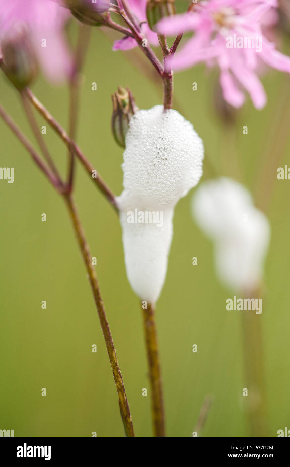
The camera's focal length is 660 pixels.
How wide do my fingers need to spread to hold the flower stalk near x=154, y=370? Give it in cm. The span of the flower stalk near x=154, y=370 from edge to edge is 0.2 cm.
how long is the white foam mass near x=154, y=191
Give it in cm. The longest visible dimension of the white foam mass near x=154, y=191 is 3.1 cm.
The white foam mass near x=154, y=191 — depth? Give it in cm. Measured from the camera, the white foam mass near x=154, y=191 is 10.5 cm away.
Give me the range from the camera to the plant stem near x=101, y=313. Give it in cm. Looking through the camera, the plant stem near x=101, y=313 is about 9.5 cm away.
